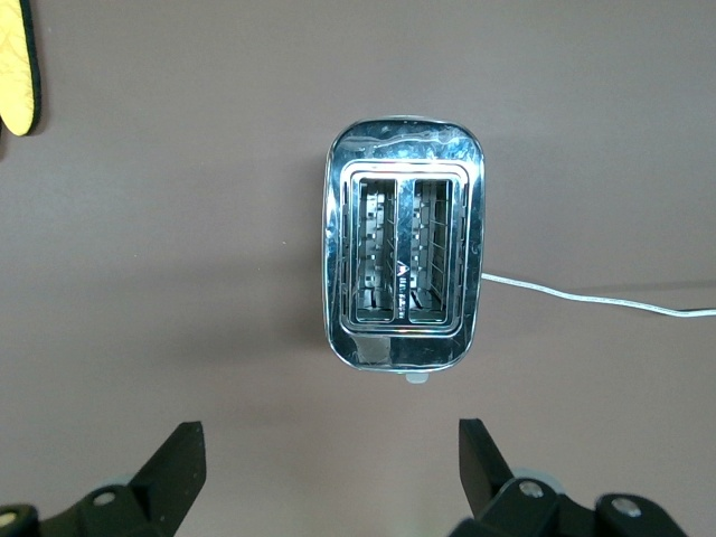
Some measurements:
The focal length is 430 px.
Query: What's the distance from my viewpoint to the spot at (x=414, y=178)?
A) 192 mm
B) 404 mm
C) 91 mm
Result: B) 404 mm
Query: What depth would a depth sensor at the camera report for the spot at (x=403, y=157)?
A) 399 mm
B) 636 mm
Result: A) 399 mm
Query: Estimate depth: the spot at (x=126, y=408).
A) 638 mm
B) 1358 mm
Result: A) 638 mm
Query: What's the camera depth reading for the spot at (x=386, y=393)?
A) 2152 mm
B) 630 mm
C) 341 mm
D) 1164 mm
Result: B) 630 mm
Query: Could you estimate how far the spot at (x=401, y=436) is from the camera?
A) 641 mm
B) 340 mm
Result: A) 641 mm
